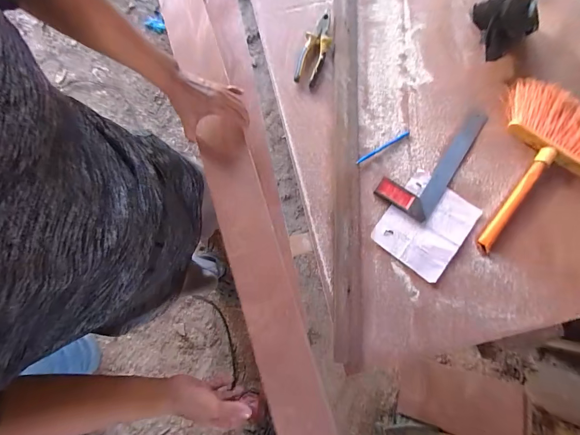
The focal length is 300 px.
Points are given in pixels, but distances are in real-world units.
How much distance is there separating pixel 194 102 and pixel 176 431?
137.5 centimetres

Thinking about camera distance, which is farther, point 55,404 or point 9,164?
point 55,404

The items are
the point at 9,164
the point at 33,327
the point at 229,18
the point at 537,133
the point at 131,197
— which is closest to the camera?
the point at 9,164

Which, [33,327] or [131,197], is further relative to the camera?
[131,197]

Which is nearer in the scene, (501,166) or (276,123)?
(501,166)

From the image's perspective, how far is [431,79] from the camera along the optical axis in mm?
702

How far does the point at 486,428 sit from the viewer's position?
3.590 ft

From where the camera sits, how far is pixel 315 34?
71.1 cm

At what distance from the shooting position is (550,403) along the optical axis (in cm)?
106.9

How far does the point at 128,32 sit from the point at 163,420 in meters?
1.46

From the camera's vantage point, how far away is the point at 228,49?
70.3cm

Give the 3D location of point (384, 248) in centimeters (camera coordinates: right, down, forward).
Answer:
(19.4, 6.4, 61.5)

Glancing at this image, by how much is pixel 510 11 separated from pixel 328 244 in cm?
64.0

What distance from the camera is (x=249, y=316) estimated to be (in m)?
0.55

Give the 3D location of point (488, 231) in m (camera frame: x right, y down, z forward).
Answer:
(0.413, 0.029, 0.625)

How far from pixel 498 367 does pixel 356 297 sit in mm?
995

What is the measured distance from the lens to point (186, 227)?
0.56m

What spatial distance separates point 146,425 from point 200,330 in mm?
435

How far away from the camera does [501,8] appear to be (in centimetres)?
63.9

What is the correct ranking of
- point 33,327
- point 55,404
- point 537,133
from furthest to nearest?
point 537,133 → point 55,404 → point 33,327

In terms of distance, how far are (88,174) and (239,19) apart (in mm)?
624

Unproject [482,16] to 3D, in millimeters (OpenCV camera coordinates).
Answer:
(416, -435, 649)

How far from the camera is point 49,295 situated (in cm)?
26.2
